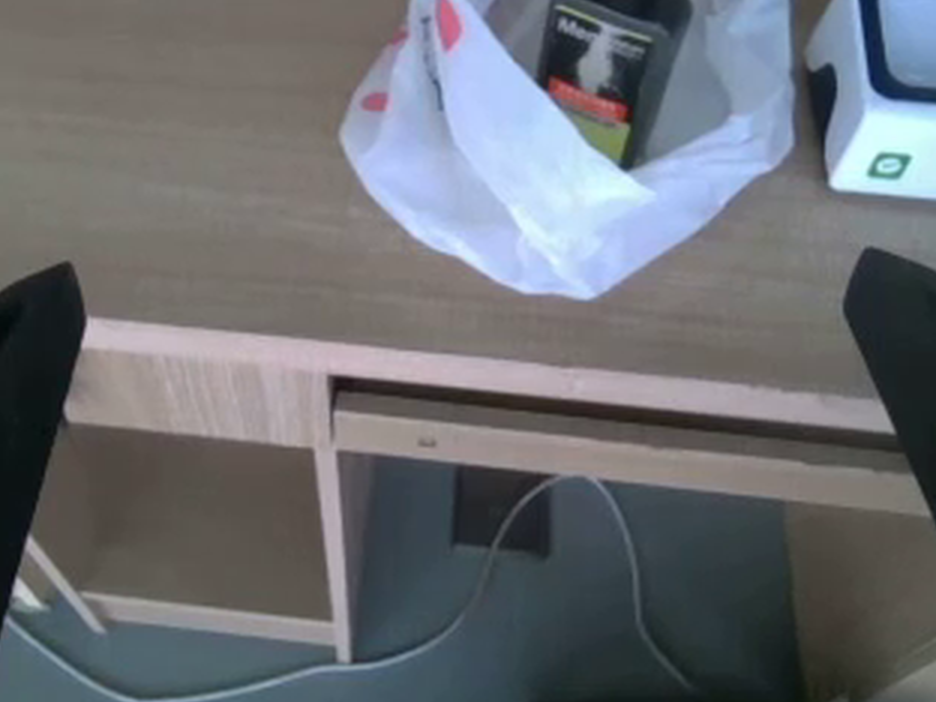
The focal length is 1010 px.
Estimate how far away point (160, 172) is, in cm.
51.6
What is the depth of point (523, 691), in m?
1.03
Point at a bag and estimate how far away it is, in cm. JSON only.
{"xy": [478, 166], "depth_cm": 44.9}
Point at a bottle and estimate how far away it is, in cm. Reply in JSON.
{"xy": [619, 10], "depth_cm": 44.4}
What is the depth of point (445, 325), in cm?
46.4
